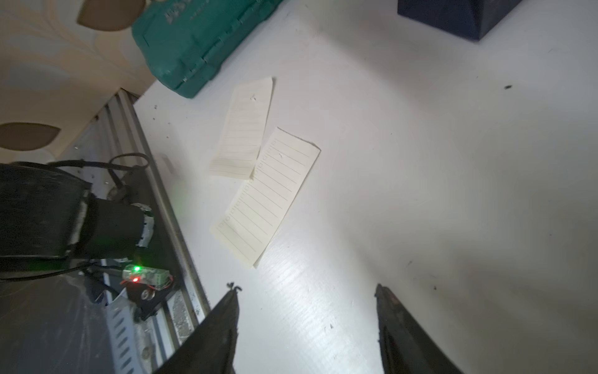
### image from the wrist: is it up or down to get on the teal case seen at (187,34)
Up

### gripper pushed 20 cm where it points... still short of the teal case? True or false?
True

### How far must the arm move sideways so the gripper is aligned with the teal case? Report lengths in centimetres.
17.3 cm to the left

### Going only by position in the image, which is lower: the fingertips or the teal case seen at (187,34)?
The fingertips

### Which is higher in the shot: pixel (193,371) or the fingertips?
The fingertips

